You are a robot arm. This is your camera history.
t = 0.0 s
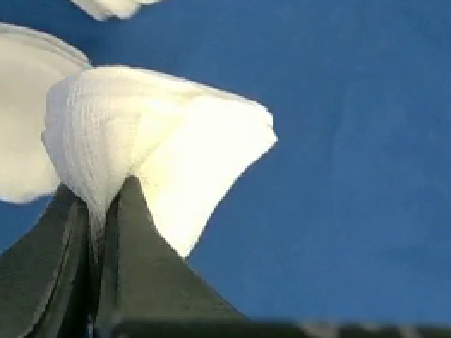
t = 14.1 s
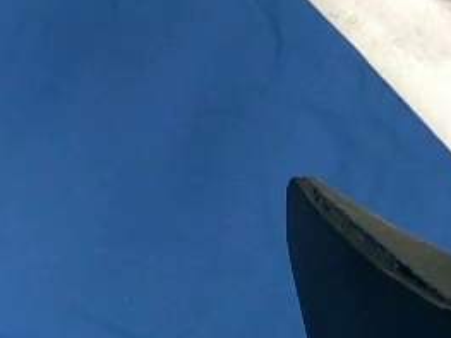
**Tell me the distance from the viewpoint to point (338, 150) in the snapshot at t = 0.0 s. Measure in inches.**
About 11.4 in from the camera.

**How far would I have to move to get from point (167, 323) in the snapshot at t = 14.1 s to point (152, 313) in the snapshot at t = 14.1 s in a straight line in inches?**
Best guess: 0.4 in.

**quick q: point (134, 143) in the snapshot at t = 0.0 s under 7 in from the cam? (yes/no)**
Yes.

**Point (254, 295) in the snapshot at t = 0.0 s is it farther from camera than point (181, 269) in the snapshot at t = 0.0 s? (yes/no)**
Yes.

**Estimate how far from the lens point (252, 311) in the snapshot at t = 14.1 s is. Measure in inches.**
About 15.9 in.

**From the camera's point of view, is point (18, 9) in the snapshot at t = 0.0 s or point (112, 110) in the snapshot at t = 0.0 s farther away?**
The farther one is point (18, 9) in the snapshot at t = 0.0 s.

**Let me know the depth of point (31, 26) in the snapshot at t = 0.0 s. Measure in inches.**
That's 8.3 in.

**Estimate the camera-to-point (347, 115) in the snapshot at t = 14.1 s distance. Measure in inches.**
Estimated at 15.3 in.

